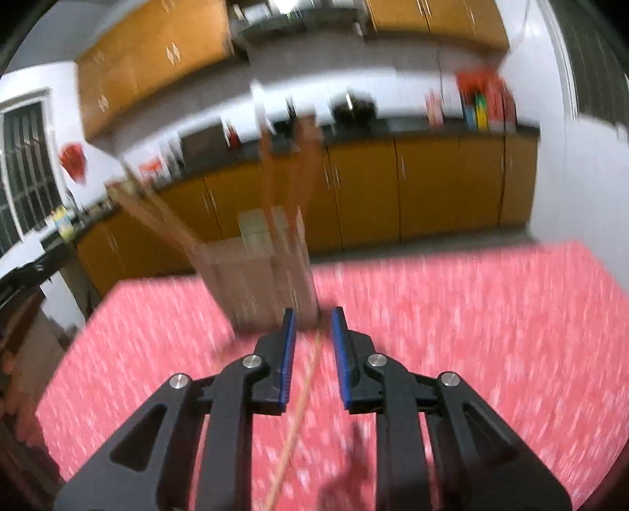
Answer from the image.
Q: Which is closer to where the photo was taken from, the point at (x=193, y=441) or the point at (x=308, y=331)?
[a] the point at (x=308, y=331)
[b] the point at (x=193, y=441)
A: b
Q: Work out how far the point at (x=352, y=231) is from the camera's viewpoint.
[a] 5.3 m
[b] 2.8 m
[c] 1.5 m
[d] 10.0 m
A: c
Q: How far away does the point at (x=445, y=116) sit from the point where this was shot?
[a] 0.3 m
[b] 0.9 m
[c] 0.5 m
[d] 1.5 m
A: d
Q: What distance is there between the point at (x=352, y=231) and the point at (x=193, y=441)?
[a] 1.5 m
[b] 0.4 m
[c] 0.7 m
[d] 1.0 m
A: a
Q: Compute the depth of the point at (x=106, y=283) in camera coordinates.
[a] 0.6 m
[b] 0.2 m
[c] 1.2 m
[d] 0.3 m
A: c
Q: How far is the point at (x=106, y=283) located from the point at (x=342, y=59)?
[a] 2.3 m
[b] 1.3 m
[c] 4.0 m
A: a
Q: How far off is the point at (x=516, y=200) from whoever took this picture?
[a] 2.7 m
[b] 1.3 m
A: b
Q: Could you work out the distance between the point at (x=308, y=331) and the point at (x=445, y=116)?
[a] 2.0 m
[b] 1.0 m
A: a
